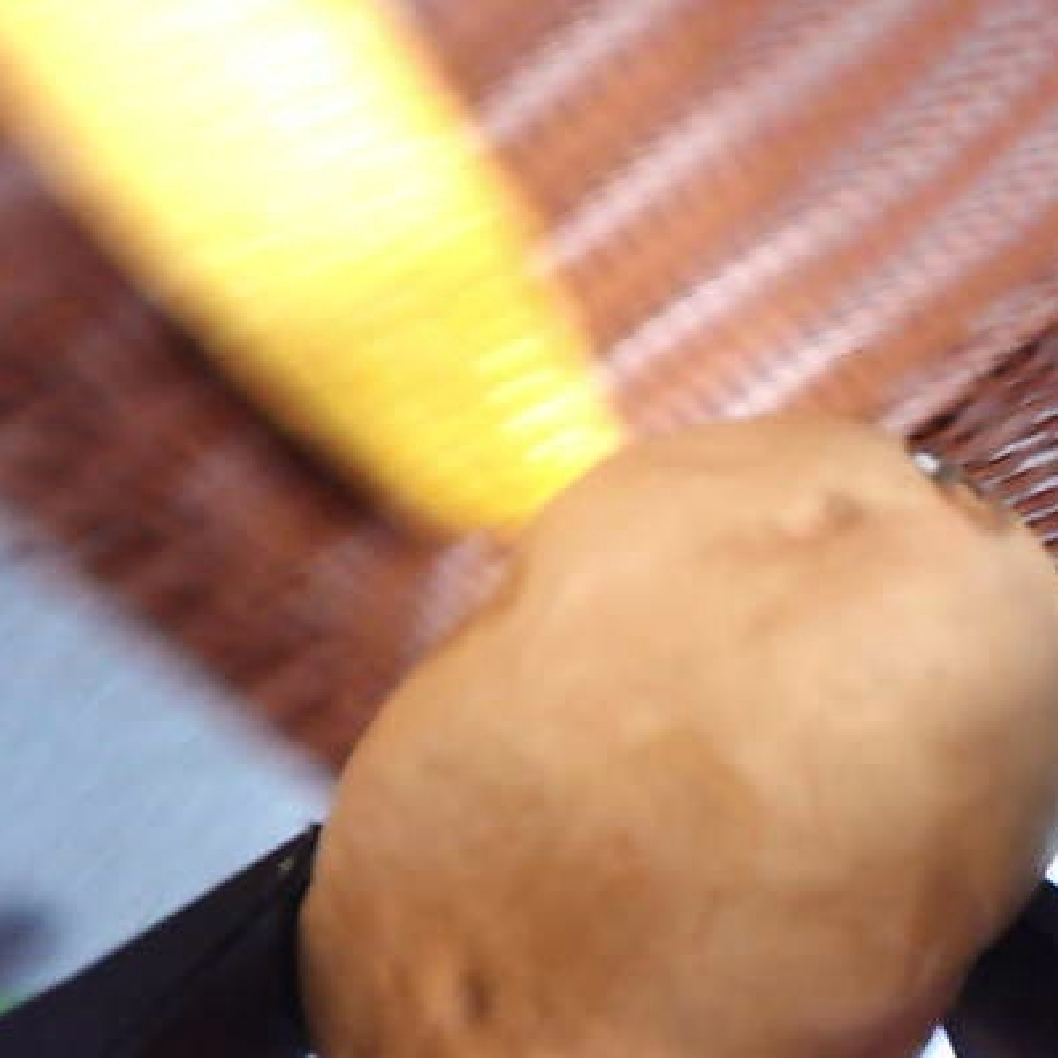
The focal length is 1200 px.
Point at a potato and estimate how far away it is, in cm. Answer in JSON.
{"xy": [701, 831], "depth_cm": 8.1}
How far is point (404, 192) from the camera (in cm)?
20.7
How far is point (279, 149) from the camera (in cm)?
19.6
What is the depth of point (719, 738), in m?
0.081
